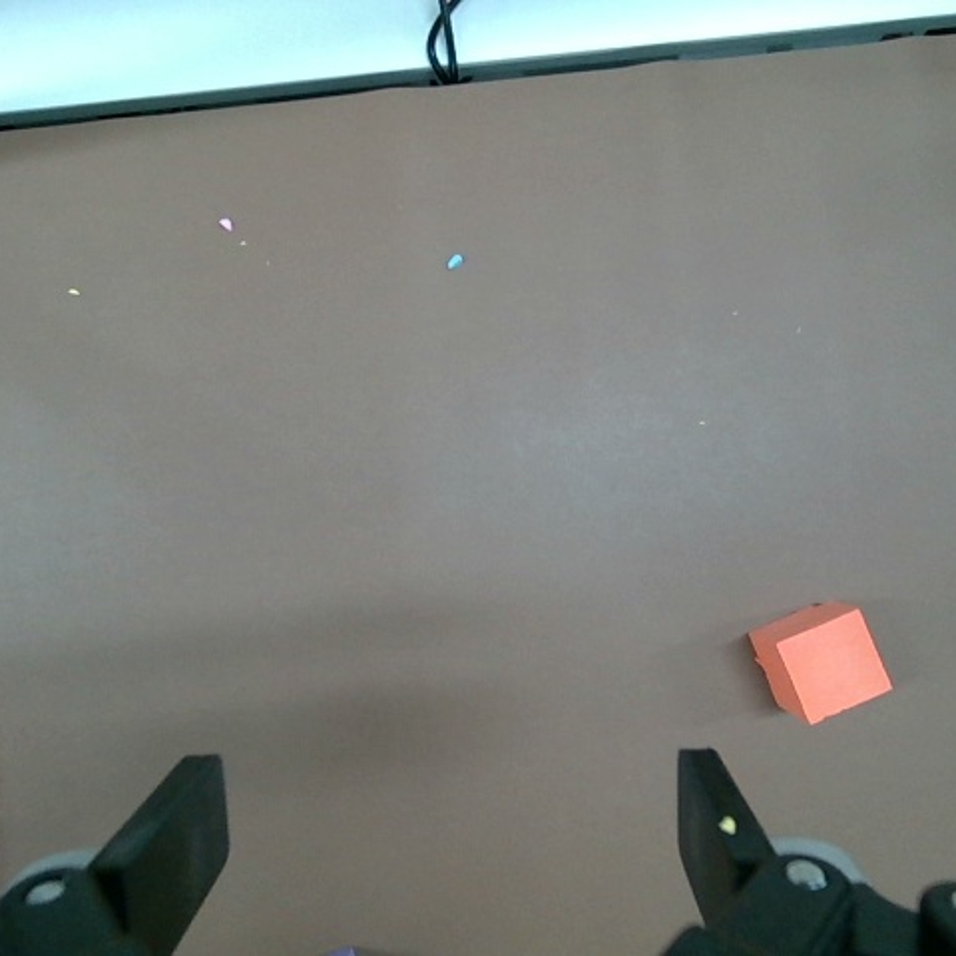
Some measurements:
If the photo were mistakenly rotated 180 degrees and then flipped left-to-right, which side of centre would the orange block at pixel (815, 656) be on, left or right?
Right
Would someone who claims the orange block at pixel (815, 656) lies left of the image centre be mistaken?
Yes
